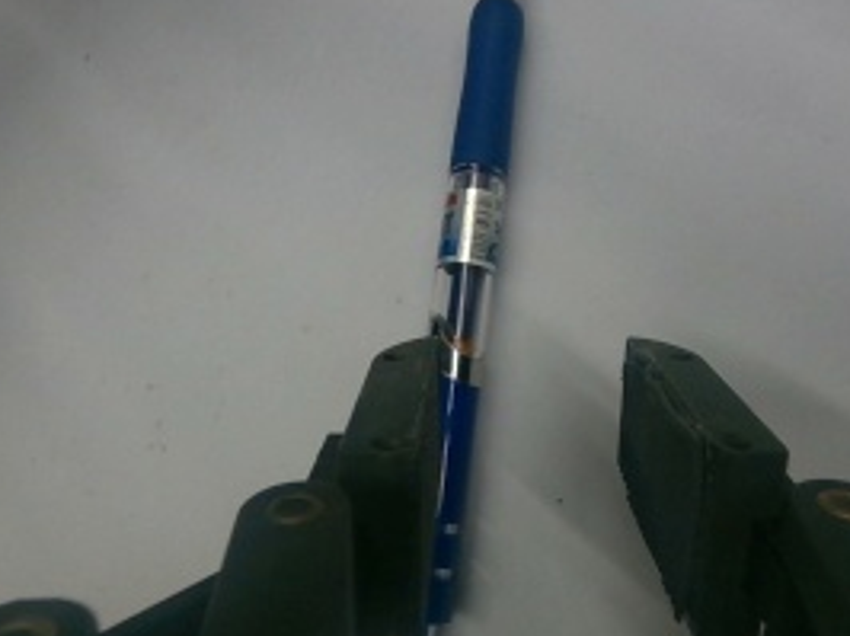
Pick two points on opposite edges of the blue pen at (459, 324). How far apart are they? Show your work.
Actual size: about 1.0 cm
Opposite edges: (432, 321), (483, 327)
Size in pixels = sqrt((483 - 432)^2 + (327 - 321)^2) = 51 px
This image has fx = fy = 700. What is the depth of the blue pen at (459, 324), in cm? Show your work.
Distance = focal length * actual size / size in pixels = 700 * 1.0 / 51 = 13.7 cm
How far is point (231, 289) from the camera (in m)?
0.16
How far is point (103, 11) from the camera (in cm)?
19.4
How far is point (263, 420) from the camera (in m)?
0.15
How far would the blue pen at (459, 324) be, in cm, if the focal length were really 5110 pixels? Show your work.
Distance = focal length * actual size / size in pixels = 5110 * 1.0 / 51 = 100.2 cm
